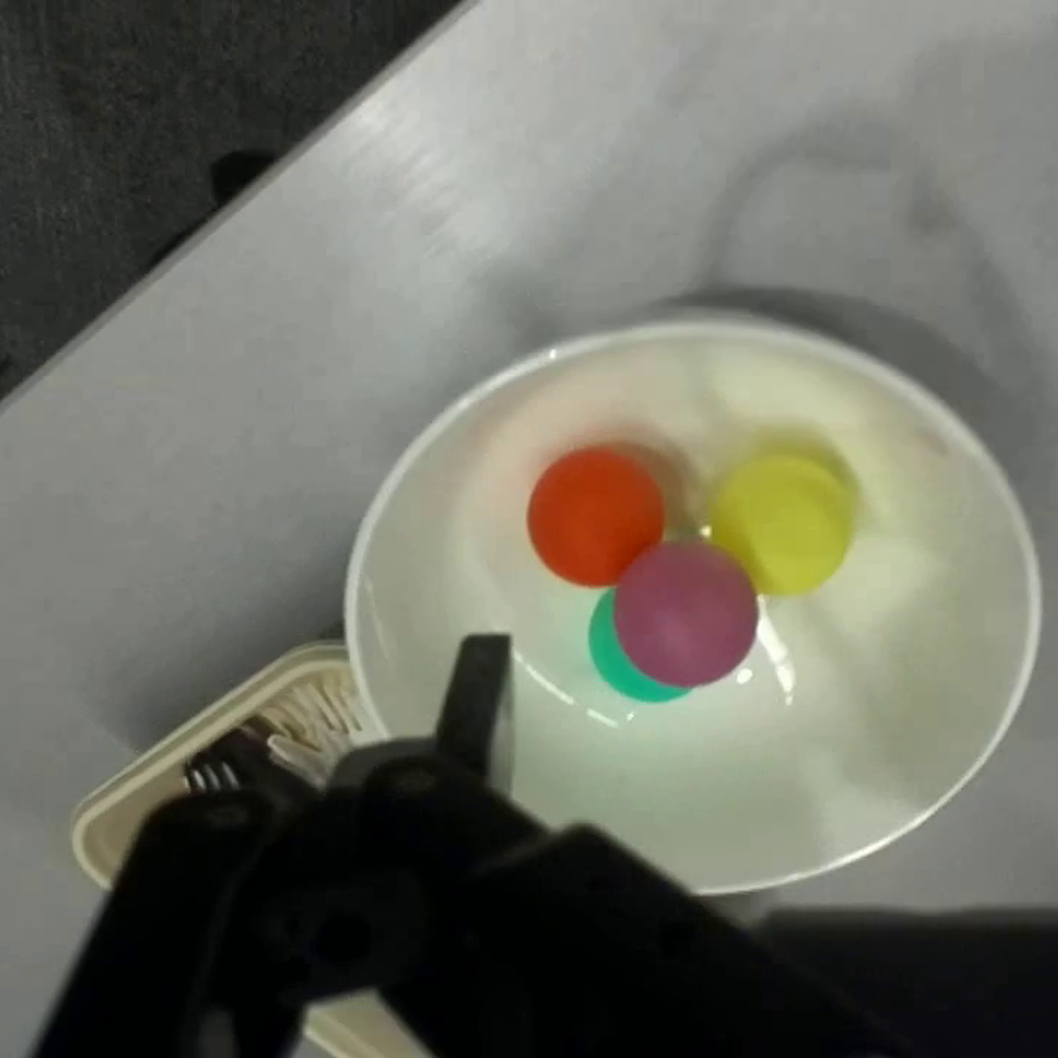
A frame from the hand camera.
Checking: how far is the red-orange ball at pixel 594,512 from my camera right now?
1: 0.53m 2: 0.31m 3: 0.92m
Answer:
2
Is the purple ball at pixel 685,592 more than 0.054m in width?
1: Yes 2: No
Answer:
2
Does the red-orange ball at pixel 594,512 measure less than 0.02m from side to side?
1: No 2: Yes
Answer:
1
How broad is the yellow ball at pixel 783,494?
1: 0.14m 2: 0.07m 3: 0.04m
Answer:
3
